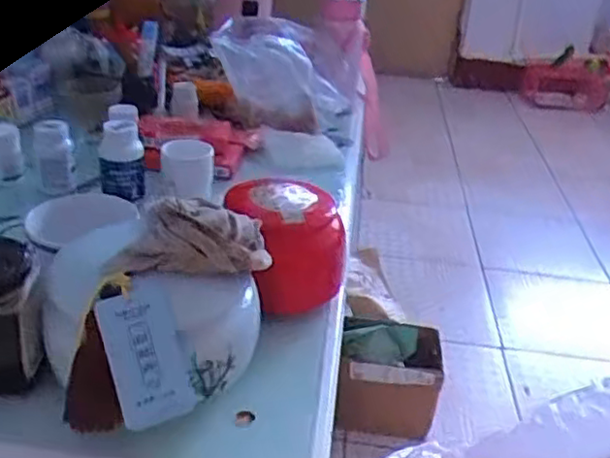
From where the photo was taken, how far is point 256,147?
94.3 centimetres

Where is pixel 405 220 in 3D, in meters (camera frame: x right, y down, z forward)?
(0.245, -0.020, 1.597)

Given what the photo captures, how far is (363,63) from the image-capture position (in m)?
1.14

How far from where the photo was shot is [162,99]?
104.6cm

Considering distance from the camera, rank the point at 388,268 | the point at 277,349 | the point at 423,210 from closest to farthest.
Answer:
1. the point at 277,349
2. the point at 388,268
3. the point at 423,210

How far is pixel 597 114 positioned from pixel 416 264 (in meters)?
1.20

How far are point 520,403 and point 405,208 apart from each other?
0.62 metres

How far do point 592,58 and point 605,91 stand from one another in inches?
4.96

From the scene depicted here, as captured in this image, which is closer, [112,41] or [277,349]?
[277,349]

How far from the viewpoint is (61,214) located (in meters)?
0.64

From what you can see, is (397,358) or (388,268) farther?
(388,268)

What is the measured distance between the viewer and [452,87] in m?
2.27

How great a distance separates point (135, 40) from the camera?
3.338ft

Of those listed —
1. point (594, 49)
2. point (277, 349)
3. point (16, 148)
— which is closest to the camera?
point (277, 349)

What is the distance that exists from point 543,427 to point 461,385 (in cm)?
78.3

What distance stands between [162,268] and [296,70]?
544mm

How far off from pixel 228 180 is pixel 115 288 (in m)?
0.43

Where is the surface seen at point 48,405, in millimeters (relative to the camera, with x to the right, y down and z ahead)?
(-200, 137, 496)

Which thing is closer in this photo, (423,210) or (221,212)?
(221,212)

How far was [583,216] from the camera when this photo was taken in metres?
1.74

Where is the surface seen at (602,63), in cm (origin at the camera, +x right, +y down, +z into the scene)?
(102.9, -57.3, 231.2)

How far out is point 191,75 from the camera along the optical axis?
1.00 meters

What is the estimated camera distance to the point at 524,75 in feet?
7.58
